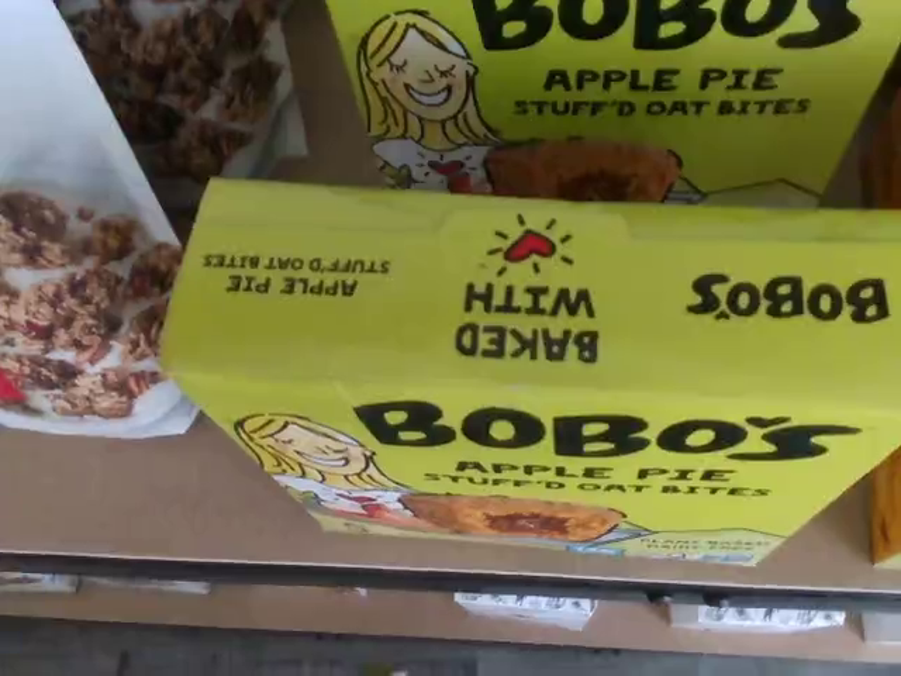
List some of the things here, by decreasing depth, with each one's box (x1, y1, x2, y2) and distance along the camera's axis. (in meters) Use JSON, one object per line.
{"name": "white shelf price tag", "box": [455, 593, 598, 631], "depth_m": 0.754}
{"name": "white shelf price tag", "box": [698, 606, 846, 631], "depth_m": 0.735}
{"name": "white granola bag", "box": [58, 0, 305, 213], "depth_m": 0.314}
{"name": "yellow-green snack box", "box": [328, 0, 901, 207], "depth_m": 0.252}
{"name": "white granola bag", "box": [0, 0, 196, 438], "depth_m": 0.248}
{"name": "yellow-green snack box", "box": [163, 180, 901, 563], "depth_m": 0.168}

